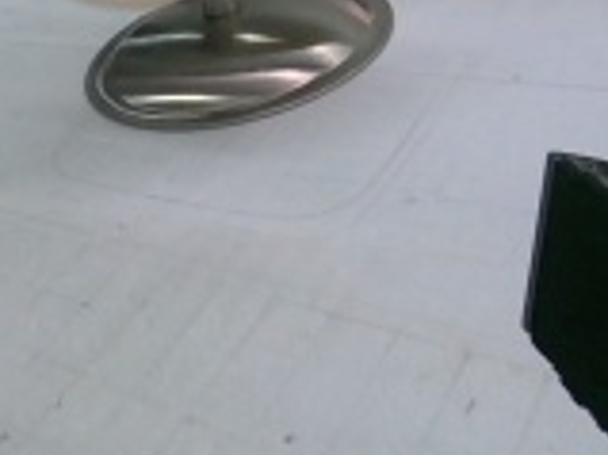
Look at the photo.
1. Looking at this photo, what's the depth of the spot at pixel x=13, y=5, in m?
0.501 m.
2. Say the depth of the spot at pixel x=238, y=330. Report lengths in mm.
246 mm.
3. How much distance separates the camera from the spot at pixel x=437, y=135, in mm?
306 mm.
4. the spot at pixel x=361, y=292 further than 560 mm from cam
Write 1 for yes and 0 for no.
0
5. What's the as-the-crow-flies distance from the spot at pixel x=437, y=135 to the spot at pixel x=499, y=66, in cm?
4.9 cm.
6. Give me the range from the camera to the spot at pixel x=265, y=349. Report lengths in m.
0.239 m.
